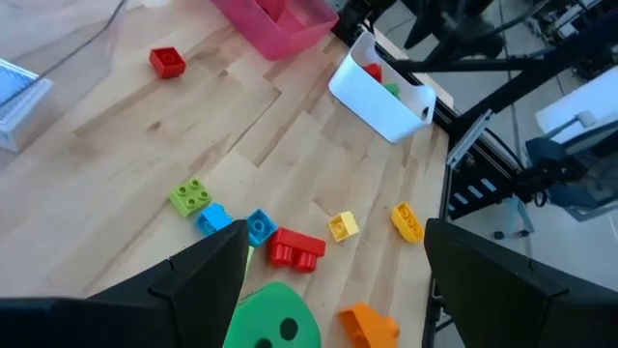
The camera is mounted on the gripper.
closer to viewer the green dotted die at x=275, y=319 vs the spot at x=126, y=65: green dotted die at x=275, y=319
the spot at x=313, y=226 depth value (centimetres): 42.1
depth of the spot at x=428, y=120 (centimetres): 57.2
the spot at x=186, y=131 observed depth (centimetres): 39.0
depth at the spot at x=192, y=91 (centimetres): 42.4
